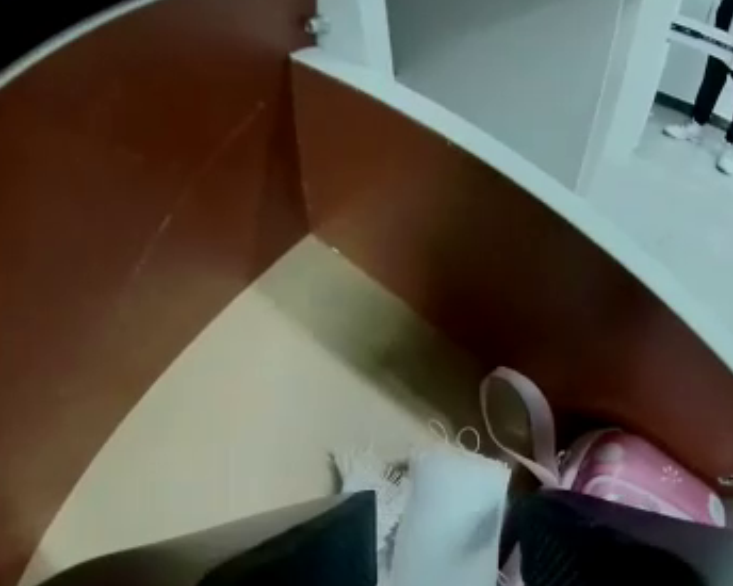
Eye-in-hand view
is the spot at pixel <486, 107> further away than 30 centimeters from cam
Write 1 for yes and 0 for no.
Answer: 1
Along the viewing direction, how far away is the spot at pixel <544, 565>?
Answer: 5.8 centimeters.
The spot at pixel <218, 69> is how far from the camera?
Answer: 10.9 centimeters.
